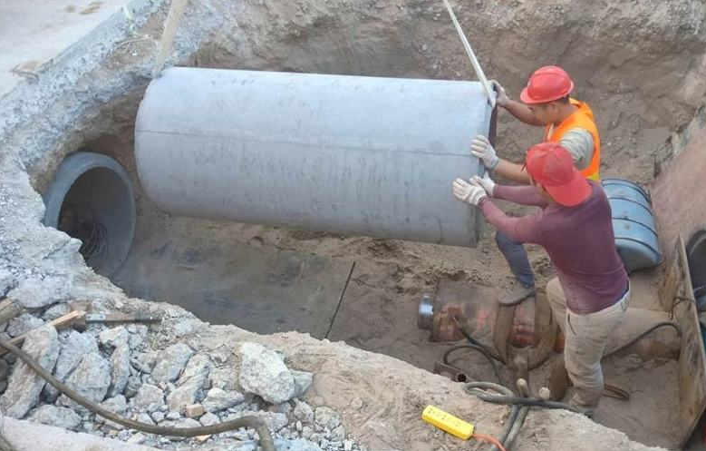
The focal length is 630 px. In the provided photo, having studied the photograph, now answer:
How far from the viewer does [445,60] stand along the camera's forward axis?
20.7 feet

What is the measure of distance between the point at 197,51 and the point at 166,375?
3295 mm

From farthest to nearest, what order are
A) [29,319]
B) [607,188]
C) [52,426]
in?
[607,188], [29,319], [52,426]

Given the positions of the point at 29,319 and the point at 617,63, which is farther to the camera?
the point at 617,63

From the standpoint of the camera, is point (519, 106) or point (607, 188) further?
point (607, 188)

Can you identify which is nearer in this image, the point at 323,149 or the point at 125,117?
the point at 323,149

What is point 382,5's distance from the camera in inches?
240

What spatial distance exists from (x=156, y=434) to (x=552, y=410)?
1.91 metres

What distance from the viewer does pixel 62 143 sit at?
4.90 m

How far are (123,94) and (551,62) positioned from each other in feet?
12.7

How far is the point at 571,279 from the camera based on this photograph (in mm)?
3782

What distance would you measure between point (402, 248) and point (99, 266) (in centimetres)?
278

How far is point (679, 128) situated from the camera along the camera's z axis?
575cm

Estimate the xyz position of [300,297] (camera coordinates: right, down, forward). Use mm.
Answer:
(-468, 637, 5634)

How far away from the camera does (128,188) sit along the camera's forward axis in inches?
222

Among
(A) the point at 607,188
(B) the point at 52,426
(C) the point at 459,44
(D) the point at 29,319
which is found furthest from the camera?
(C) the point at 459,44

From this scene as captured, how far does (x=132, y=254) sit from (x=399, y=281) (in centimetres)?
254

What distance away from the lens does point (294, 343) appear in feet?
12.0

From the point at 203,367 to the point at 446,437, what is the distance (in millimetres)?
1300

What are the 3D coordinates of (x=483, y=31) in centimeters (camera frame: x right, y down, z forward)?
(125, -185, 605)

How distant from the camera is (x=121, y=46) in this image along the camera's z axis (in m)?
5.23

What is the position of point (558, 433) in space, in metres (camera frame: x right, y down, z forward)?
(0.99, 1.00, 3.04)

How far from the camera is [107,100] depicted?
510cm
